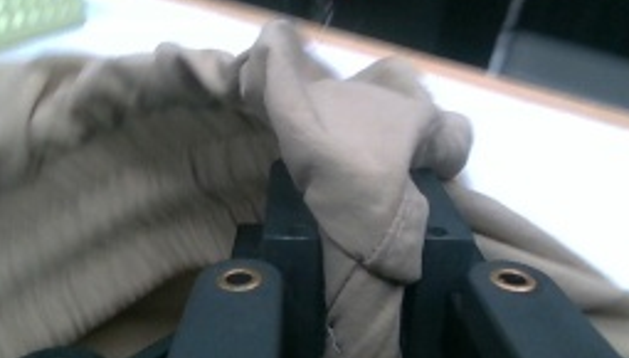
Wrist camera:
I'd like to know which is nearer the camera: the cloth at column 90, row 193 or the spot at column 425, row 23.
the cloth at column 90, row 193
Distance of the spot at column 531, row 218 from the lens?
0.327 m
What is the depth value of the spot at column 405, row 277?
0.080 m
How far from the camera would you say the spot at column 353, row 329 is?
0.081 m
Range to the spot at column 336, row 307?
0.082 m
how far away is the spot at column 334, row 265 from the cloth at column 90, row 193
0.085 m
